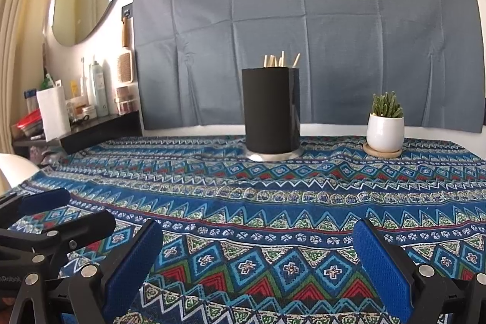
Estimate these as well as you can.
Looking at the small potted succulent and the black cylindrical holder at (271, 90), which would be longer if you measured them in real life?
black cylindrical holder
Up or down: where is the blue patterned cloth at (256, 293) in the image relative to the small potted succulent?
down
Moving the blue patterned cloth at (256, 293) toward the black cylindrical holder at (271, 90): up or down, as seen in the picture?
up
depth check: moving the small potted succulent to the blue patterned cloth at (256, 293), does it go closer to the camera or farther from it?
closer
